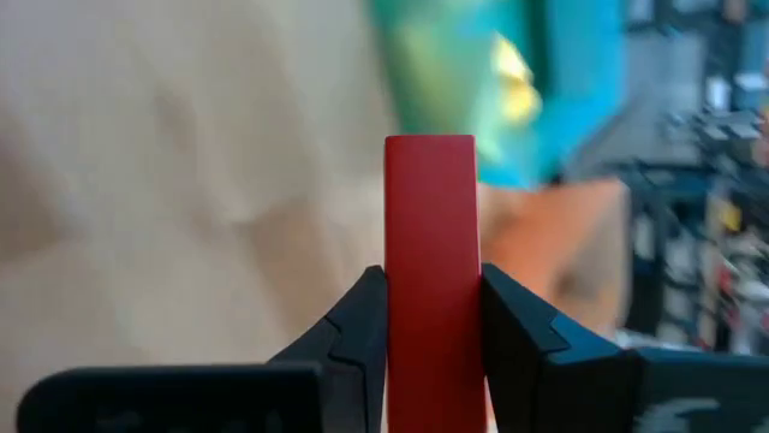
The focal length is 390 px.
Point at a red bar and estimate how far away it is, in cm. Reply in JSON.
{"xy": [436, 403], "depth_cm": 8.8}
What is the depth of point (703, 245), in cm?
261.3
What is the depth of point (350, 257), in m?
0.197
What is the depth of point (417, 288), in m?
0.092
